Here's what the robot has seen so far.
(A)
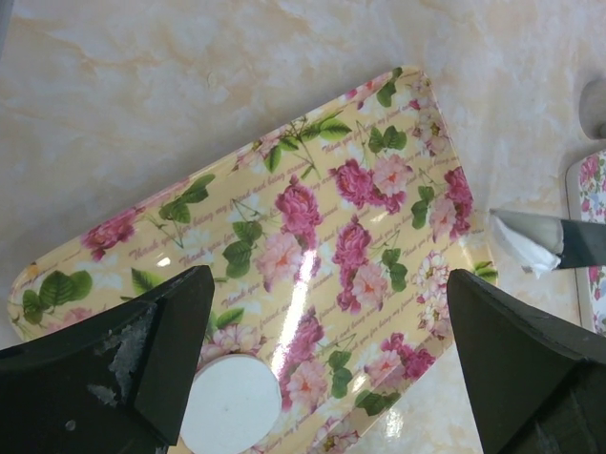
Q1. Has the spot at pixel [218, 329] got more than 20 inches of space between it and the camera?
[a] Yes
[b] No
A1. [b] No

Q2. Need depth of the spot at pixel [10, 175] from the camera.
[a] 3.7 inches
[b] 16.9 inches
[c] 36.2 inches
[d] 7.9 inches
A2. [d] 7.9 inches

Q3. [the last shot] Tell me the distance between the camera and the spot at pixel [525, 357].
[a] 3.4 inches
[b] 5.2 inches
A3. [a] 3.4 inches

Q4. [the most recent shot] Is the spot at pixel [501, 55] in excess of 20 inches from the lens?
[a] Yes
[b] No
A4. [b] No

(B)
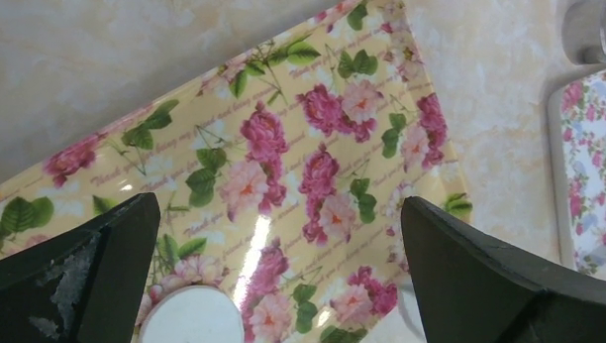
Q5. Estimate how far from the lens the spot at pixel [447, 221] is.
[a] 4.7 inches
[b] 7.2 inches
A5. [a] 4.7 inches

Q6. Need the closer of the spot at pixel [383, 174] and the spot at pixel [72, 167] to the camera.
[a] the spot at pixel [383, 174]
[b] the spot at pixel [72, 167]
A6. [b] the spot at pixel [72, 167]

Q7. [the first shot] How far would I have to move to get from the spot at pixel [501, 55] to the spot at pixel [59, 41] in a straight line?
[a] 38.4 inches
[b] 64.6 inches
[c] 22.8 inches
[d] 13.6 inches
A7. [d] 13.6 inches

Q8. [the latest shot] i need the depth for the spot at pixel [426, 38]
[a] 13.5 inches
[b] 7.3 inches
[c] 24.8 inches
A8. [a] 13.5 inches

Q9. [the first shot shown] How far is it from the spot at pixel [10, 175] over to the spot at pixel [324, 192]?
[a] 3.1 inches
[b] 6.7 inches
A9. [b] 6.7 inches

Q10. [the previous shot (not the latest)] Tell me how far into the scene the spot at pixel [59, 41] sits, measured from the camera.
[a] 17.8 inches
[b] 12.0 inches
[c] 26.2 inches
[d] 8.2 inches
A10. [d] 8.2 inches

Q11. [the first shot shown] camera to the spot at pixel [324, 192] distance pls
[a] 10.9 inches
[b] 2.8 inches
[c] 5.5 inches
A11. [a] 10.9 inches

